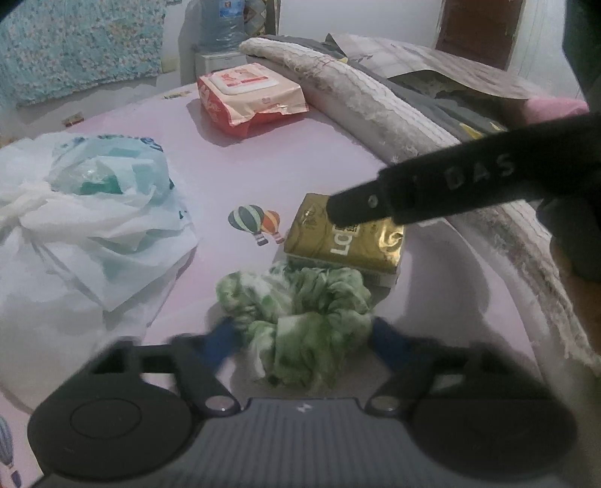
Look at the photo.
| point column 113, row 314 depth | 13.7 cm |
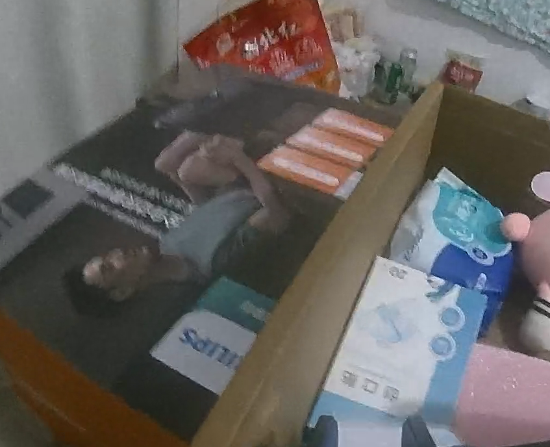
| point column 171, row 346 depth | 36.2 cm |
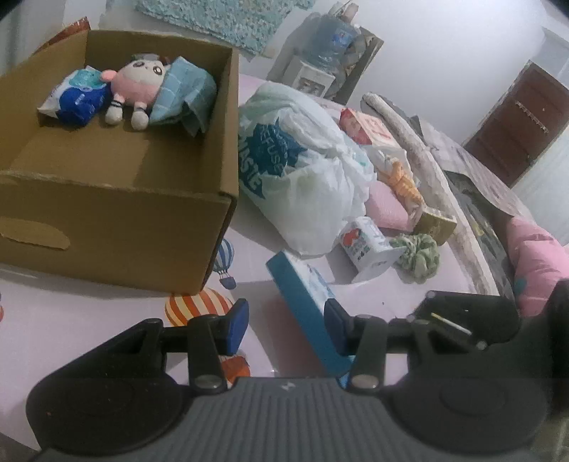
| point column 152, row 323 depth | 9.1 cm |
